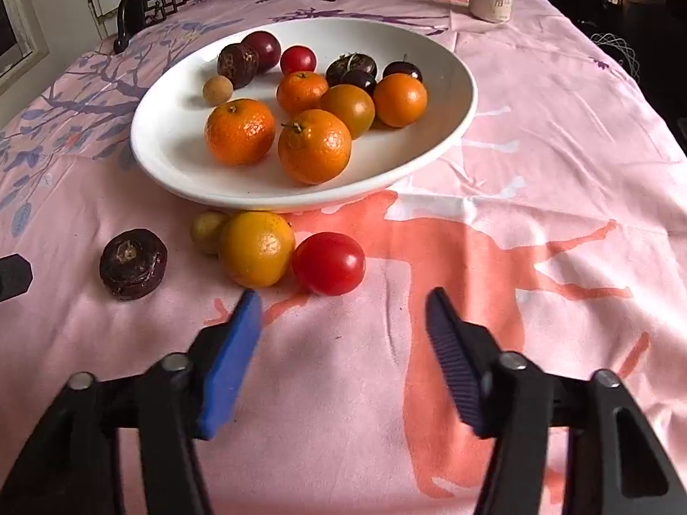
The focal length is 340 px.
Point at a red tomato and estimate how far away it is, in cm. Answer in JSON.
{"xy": [328, 264], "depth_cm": 14.6}
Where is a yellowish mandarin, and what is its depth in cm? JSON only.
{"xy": [256, 249], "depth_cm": 14.6}
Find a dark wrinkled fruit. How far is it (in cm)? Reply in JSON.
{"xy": [134, 264], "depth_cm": 15.3}
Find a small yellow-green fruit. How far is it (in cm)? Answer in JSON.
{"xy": [206, 230], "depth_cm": 16.2}
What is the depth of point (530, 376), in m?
0.064
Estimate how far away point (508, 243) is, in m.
0.169
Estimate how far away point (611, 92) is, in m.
0.265
